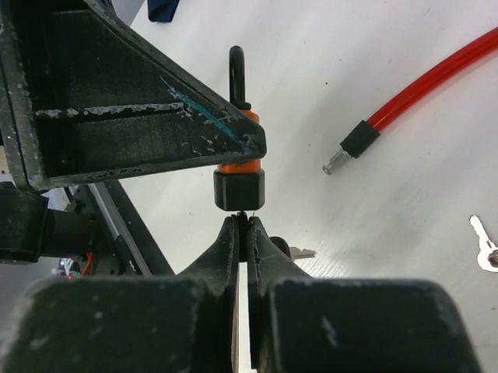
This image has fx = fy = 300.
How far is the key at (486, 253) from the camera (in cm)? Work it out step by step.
Physical span ≈ 2.8 cm
Edge pixels: (481, 222), (490, 271)
Apparent span = sqrt((490 - 481)^2 + (271 - 222)^2) = 50 px
Distance = focal length * physical span / apparent span = 300 * 2.8 / 50 = 16.8 cm
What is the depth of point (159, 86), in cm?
10.9
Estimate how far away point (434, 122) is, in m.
0.210
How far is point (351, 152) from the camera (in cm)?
22.7
